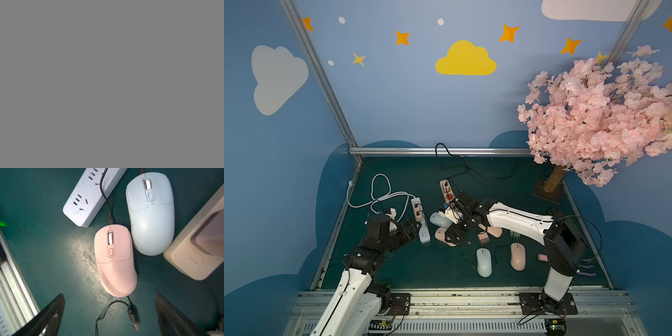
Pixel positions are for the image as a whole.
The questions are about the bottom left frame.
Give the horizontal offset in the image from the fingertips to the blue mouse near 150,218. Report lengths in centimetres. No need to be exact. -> 6cm to the right.
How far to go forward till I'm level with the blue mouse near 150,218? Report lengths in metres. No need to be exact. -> 0.06m.
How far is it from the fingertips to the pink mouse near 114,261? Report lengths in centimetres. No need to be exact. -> 5cm.
